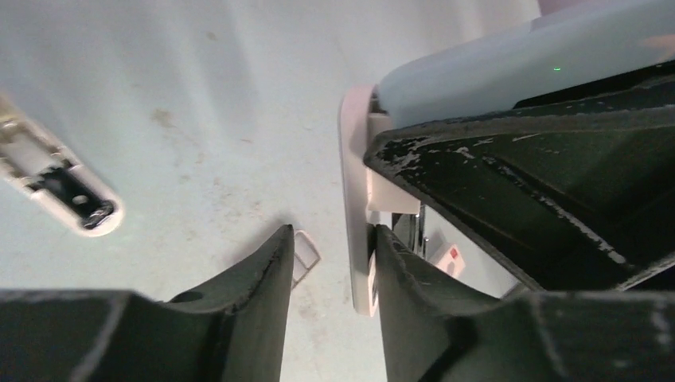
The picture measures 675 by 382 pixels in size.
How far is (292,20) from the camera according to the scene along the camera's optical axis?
0.281 metres

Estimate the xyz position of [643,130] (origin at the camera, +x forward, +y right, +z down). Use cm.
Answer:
(8.0, 7.2, -1.5)

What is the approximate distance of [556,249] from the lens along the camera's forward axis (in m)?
0.103

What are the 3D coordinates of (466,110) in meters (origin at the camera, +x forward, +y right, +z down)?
(0.098, 0.036, -0.024)

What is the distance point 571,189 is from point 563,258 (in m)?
0.023

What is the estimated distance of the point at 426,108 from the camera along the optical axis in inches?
4.01

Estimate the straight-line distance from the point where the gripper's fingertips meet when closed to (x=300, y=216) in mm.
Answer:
123

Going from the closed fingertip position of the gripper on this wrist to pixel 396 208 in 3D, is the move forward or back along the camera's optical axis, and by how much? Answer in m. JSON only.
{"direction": "back", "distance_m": 0.025}

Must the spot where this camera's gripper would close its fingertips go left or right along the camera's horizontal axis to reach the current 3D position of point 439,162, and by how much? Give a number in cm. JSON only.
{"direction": "right", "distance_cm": 3.2}

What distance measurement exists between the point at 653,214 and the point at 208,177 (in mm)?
223

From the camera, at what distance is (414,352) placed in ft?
0.236

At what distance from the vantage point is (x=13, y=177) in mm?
160

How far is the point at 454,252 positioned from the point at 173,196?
26.7 cm

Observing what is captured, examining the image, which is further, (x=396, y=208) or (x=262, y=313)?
(x=396, y=208)

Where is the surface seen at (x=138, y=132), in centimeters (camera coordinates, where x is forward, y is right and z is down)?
(20.9, -12.4, -3.7)

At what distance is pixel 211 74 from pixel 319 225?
13.8 cm

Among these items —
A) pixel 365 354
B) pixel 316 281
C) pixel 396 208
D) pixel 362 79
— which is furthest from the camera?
pixel 362 79

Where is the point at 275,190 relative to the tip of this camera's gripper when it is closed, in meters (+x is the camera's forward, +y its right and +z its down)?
(0.110, -0.046, -0.019)

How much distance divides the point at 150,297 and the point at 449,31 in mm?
406

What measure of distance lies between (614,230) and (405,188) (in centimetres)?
5.8

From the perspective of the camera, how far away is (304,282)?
0.265 metres

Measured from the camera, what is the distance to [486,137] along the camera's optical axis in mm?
93

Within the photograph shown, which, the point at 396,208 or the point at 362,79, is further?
the point at 362,79

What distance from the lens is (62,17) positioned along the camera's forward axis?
0.633 feet

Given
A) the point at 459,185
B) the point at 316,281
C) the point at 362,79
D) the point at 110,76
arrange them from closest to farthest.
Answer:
the point at 459,185 → the point at 110,76 → the point at 316,281 → the point at 362,79

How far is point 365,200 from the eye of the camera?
124 millimetres

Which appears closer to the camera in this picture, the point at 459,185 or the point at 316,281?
the point at 459,185
